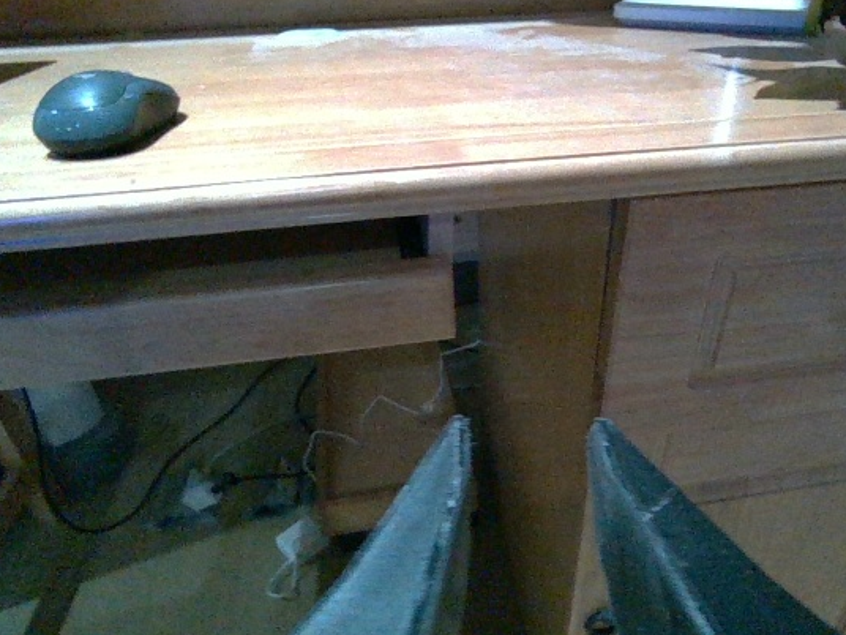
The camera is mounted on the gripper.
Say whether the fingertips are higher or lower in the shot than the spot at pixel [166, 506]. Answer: higher
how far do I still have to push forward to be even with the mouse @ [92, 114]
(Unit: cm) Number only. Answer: 24.4
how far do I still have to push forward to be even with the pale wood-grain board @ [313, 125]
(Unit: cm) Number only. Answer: 29.4
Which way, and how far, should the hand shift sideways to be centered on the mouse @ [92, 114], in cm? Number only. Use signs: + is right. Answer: -20.2
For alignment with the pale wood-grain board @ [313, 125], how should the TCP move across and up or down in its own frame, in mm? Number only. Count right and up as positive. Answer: [-103, -26]
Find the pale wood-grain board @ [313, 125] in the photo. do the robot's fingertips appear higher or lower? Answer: lower
